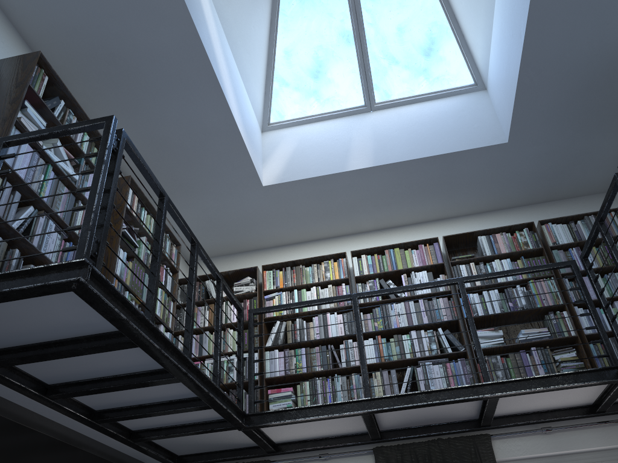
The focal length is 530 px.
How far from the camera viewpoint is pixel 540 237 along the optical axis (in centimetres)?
507

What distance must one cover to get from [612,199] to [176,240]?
349 centimetres

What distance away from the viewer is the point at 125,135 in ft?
8.81

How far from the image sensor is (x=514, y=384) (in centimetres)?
365

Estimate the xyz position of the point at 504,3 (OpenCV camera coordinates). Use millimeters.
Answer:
(1512, -1599, 4143)

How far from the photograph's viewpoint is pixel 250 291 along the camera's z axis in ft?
17.1

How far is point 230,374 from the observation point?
4.76 metres

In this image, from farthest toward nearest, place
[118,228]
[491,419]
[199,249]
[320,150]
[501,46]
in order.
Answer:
[320,150]
[501,46]
[491,419]
[118,228]
[199,249]

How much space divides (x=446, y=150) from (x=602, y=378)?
2181 millimetres

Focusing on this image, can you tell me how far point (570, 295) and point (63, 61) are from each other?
442 cm

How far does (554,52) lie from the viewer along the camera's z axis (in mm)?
3947

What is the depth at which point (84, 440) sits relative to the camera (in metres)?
3.65

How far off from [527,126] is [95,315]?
374 centimetres

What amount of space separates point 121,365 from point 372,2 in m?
3.69

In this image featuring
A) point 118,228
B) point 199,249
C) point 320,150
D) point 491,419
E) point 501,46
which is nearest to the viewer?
point 199,249

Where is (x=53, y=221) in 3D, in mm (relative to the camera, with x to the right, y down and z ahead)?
(-1478, 66, 3092)

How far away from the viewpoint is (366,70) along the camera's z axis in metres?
5.06

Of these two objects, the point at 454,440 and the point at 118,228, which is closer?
the point at 118,228

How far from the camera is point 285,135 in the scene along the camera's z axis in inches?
208

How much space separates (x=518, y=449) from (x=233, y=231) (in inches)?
127

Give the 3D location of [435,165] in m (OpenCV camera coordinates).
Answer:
(1.16, -0.41, 4.89)

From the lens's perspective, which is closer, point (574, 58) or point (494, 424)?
point (574, 58)

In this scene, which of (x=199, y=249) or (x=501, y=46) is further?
(x=501, y=46)
